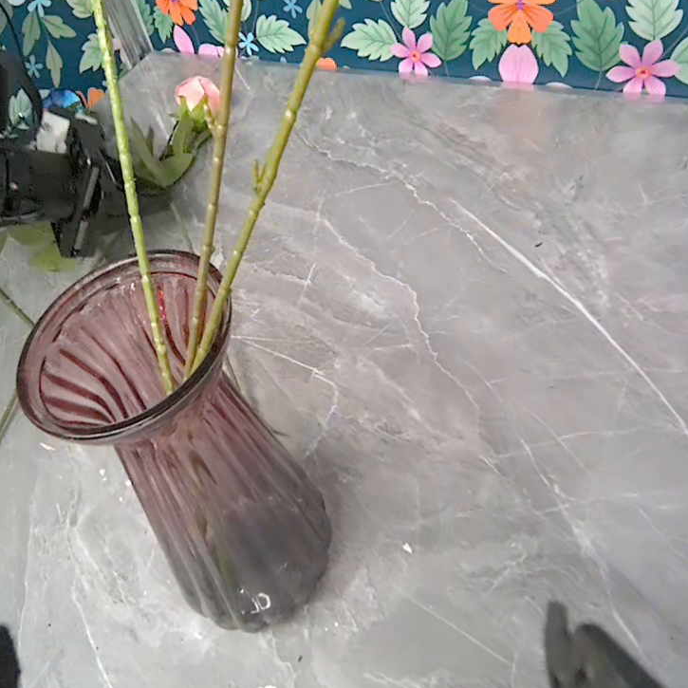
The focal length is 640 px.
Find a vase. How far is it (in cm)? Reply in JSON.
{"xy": [226, 492], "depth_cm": 31.5}
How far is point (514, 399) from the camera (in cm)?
44.9
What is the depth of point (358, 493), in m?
0.433
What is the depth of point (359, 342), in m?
0.518
